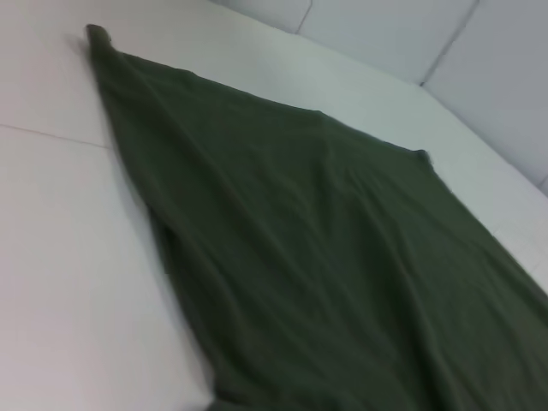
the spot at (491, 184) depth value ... 88.6 centimeters.
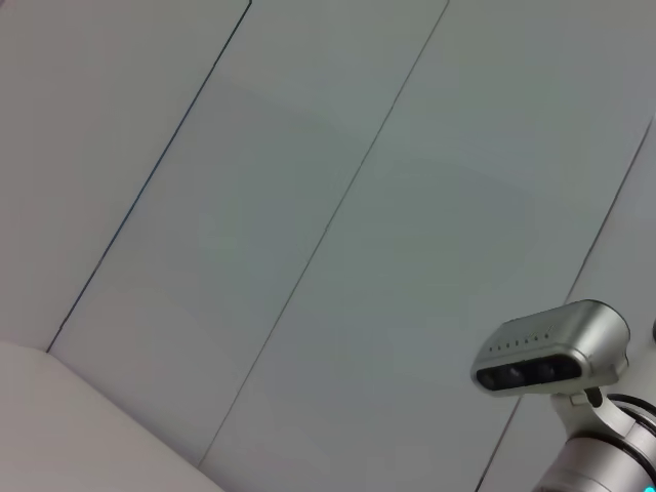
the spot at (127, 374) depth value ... 111.2 centimeters.
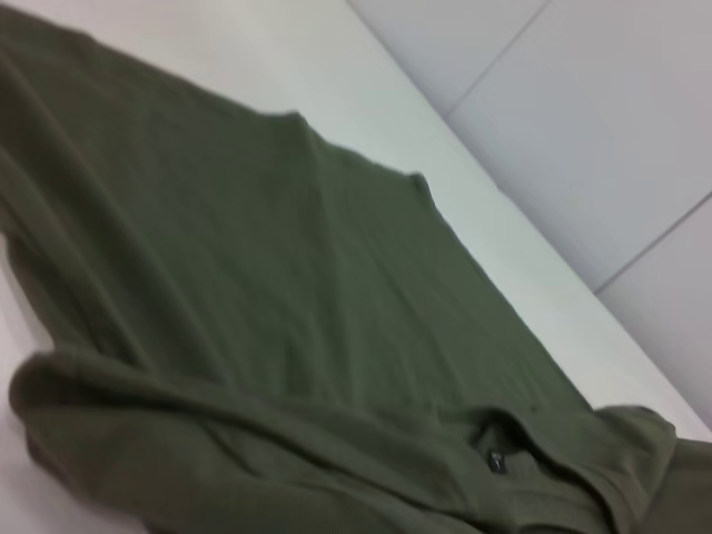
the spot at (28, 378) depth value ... 24.1 centimeters.
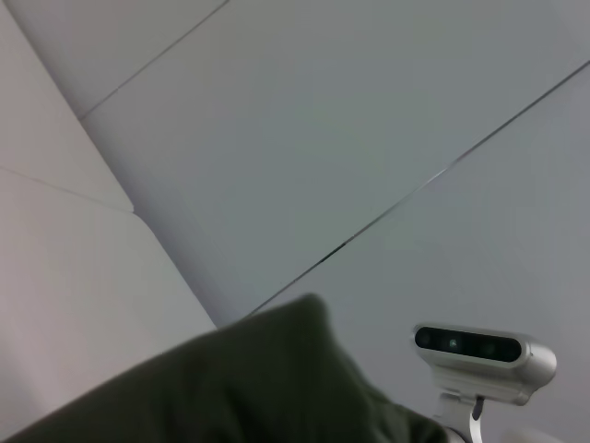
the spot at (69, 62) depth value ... 87.1 centimeters.
